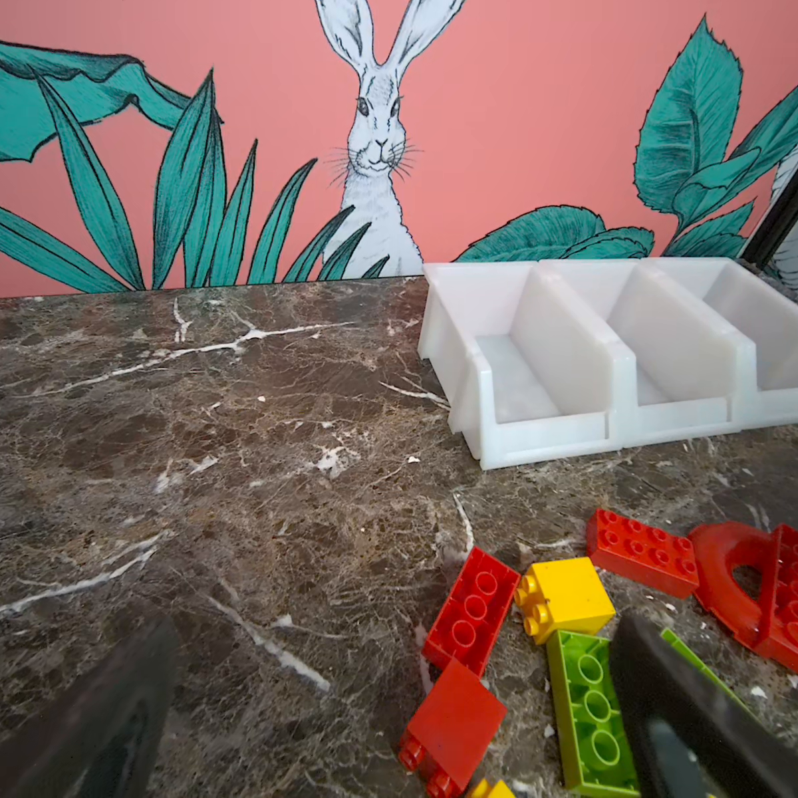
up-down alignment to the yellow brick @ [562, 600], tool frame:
Down 12.9 cm.
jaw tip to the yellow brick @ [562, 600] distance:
19.8 cm.
